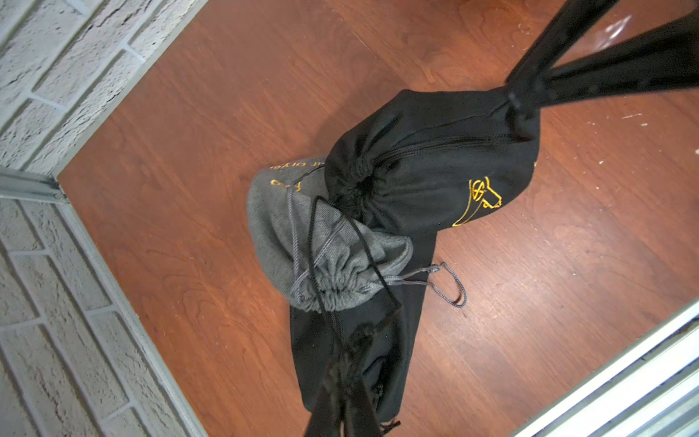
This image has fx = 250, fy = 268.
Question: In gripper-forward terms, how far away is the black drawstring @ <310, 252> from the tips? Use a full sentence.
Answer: The remaining forward travel before the fingers are even with the black drawstring @ <310, 252> is 10.9 cm.

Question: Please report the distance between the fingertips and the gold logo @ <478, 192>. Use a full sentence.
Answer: Right now, the gold logo @ <478, 192> is 19.6 cm from the gripper tips.

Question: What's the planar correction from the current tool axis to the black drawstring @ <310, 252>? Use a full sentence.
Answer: Aligning the claw with the black drawstring @ <310, 252> in the gripper frame takes 2.8 cm to the left and 2.2 cm down.

